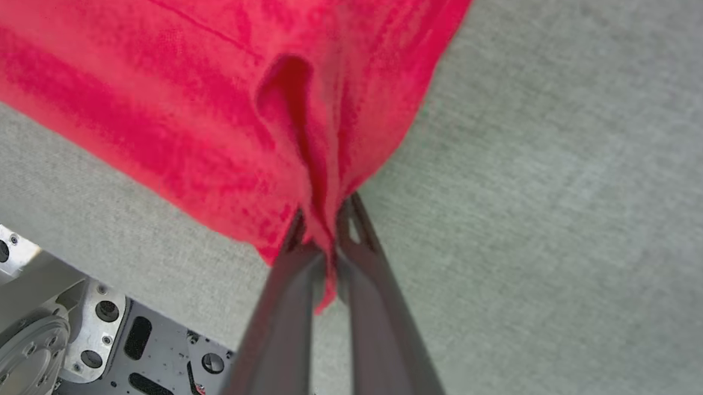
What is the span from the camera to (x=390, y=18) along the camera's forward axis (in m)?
0.091

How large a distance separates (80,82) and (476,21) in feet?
0.392

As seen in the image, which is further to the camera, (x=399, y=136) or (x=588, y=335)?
(x=588, y=335)

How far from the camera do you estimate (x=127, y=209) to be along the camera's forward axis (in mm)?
126

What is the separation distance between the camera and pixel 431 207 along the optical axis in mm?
113

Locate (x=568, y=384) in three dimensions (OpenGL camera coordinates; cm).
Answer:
(7.5, -6.5, -13.3)

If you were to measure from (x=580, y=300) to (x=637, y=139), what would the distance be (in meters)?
0.052

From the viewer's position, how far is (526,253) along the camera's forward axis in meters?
0.116

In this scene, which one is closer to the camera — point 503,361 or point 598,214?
point 598,214

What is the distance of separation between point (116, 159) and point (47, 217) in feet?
0.165

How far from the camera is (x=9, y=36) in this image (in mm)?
103

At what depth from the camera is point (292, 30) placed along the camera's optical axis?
9.2 cm

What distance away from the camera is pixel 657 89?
98 mm

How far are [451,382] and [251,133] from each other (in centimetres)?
11.3

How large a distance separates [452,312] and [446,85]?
7.4 centimetres

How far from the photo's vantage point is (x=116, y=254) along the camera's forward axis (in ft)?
0.444

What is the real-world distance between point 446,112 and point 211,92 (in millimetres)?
68

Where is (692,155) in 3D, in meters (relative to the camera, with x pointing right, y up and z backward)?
(0.094, 0.012, -0.103)

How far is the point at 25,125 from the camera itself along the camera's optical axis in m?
0.117

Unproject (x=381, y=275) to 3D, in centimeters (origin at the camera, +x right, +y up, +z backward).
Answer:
(0.6, -1.6, -7.5)

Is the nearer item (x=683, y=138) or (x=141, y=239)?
(x=683, y=138)
